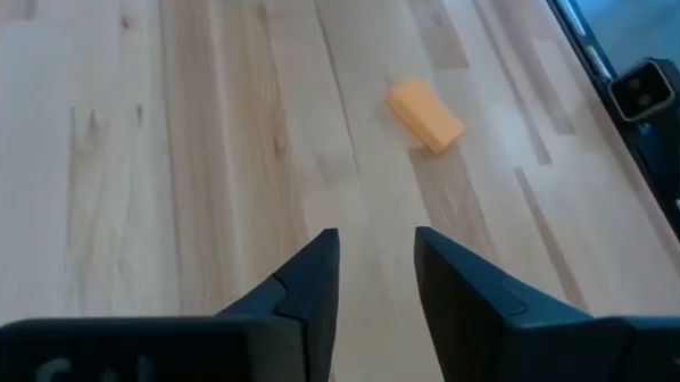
From the jaws, how far left or right is the orange block?
Answer: Right: 6.1 cm
Does the TCP fall short of the orange block after 9 cm along its heading? Reply YES or NO.
Answer: YES
